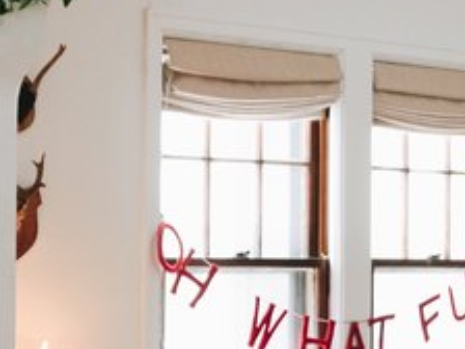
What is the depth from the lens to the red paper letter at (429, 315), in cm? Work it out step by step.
Edge pixels: (429, 296), (426, 343)
Real size parallel to the image plane ≈ 17.6 cm
Size in the image = √((429 − 426)² + (343 − 296)²) = 47 px
Focal length ≈ 1640 px
Depth = focal length × real size / size in the image = 1640 × 17.6 / 47 = 614.1 cm
